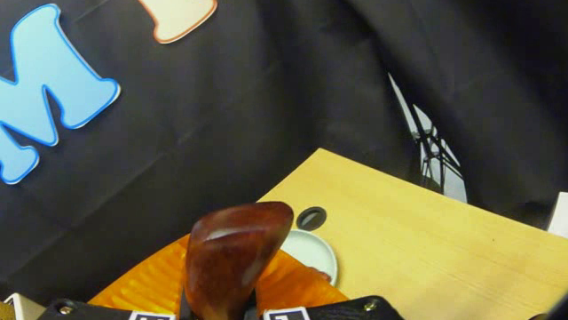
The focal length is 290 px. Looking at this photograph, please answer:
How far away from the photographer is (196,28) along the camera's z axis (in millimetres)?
537

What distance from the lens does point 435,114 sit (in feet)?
2.360

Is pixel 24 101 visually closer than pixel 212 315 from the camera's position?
No

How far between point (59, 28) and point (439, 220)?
2.621 feet

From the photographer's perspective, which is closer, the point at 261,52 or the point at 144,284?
the point at 144,284

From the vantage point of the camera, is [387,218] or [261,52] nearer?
[387,218]

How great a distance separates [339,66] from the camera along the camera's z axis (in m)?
0.750

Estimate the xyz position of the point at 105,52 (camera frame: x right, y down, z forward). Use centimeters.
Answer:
(-34.7, -23.7, 44.1)

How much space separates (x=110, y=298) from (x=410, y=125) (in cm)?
101.7

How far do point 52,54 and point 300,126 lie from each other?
652mm

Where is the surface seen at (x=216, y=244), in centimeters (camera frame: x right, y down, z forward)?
(-1.6, 2.5, 7.0)

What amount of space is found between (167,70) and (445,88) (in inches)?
26.69

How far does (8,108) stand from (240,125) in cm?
53.9

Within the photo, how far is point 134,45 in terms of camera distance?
1.553 ft

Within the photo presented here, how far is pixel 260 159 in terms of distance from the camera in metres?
0.752

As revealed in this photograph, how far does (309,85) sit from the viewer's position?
0.765 meters

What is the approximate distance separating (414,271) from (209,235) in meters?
0.413

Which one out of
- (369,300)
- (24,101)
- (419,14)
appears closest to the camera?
(369,300)

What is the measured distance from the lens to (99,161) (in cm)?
51.1

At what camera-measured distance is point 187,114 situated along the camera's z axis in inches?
23.43

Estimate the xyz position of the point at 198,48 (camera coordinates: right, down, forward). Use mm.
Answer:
(-180, -275, 556)

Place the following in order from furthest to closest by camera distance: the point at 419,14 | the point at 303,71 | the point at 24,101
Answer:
the point at 303,71
the point at 419,14
the point at 24,101

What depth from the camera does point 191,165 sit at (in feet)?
2.114
